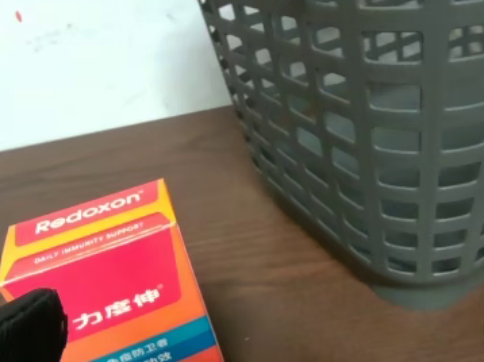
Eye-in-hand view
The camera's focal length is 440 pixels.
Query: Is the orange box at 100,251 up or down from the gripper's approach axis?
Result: down
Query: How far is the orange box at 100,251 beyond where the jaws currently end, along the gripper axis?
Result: 64 mm
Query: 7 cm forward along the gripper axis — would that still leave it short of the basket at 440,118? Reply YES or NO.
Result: YES
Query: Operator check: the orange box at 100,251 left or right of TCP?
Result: left
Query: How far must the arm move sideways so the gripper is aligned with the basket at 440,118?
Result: right 68 mm
